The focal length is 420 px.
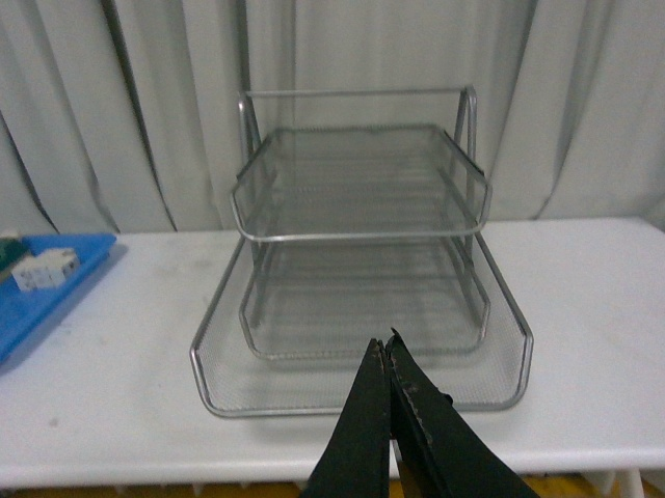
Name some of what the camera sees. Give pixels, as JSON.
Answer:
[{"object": "rack", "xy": [364, 206]}]

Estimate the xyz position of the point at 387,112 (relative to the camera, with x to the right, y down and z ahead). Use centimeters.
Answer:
(8.5, -22.3, 65.0)

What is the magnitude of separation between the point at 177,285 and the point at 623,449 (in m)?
0.565

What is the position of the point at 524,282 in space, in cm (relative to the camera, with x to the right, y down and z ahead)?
(27.4, 4.1, 59.1)

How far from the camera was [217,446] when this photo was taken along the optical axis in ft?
1.242

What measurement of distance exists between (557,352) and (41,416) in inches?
22.06

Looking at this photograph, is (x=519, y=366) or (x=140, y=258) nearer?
(x=519, y=366)

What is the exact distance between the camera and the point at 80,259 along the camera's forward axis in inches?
26.20

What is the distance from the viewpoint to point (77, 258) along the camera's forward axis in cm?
63.8

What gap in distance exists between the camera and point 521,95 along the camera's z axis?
629mm

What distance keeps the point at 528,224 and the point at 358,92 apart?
1.275 ft

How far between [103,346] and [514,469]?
474 millimetres

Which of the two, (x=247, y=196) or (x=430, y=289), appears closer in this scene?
(x=247, y=196)

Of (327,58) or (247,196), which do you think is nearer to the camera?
(247,196)

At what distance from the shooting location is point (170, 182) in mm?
694

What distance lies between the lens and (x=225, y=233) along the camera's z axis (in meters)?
0.756

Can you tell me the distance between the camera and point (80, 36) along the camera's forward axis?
56.7 centimetres

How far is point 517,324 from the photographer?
0.308 meters
